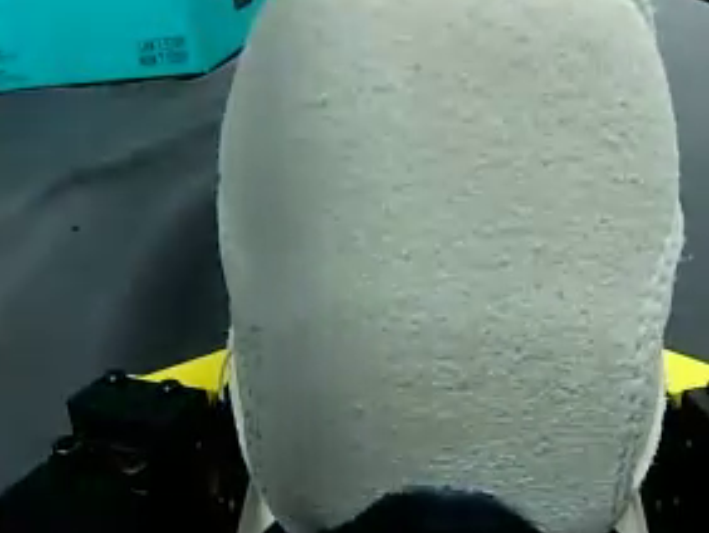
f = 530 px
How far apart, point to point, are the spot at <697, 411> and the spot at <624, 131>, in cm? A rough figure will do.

approx 5 cm

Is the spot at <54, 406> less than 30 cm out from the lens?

Yes

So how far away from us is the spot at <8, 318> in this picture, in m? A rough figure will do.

Approximately 0.19 m.

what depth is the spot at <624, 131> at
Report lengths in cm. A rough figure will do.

That's 5 cm.

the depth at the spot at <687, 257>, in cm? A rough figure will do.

Roughly 18 cm.

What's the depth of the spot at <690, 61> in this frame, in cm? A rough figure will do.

Somewhere near 38 cm.

